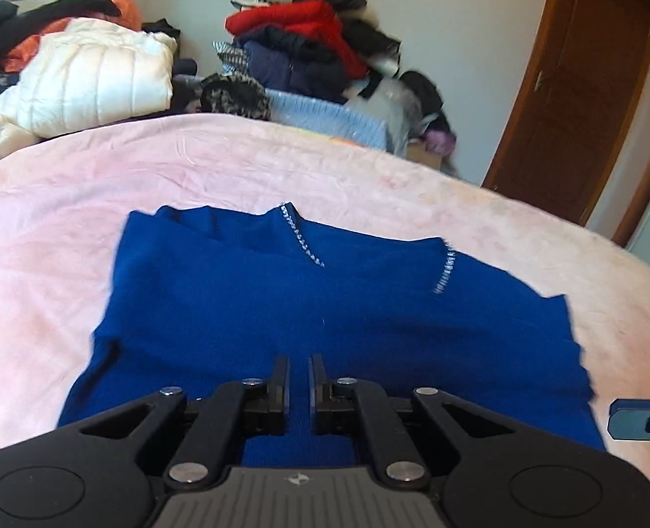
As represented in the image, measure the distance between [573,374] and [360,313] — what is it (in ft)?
0.727

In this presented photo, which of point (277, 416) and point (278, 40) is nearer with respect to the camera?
point (277, 416)

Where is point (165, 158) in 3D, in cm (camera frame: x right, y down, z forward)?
(-20.3, -13.7, 43.0)

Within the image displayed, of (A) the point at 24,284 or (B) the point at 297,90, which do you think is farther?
(B) the point at 297,90

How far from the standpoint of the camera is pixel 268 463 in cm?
17.5

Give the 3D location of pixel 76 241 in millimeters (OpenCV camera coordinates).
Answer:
(-216, -22, 270)

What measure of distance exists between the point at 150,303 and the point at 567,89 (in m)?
2.491

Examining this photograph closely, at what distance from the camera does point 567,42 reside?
1.578m

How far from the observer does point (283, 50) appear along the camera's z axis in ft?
4.573

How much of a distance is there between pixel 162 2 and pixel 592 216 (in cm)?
337.2

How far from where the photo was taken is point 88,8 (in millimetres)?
539

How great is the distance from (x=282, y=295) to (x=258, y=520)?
0.228 m

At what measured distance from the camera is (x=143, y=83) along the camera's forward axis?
1.615ft

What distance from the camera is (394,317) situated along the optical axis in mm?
286

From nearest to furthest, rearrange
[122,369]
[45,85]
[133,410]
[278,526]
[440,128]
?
[278,526] → [133,410] → [122,369] → [45,85] → [440,128]

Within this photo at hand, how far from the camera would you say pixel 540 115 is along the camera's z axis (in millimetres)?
1875

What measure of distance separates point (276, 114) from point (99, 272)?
689 millimetres

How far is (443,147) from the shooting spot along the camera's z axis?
1.875m

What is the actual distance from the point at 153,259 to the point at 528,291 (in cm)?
39.3

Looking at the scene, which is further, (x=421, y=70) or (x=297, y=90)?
(x=421, y=70)

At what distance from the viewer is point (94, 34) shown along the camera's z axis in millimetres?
501

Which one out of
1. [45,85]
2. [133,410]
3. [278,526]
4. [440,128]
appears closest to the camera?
[278,526]

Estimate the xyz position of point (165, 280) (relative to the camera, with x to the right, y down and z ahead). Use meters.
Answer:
(-0.115, 0.012, 0.248)
